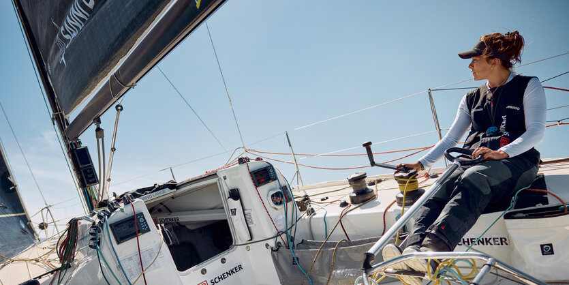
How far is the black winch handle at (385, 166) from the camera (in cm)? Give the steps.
Endpoints: (365, 142), (406, 170)
Physical size: about 25.2 cm
Apparent size = sqrt((406 - 365)^2 + (170 - 142)^2) = 50 px
Focal length: about 330 px
Distance from the camera = focal length * physical size / apparent size = 330 * 25.2 / 50 = 166.3 cm
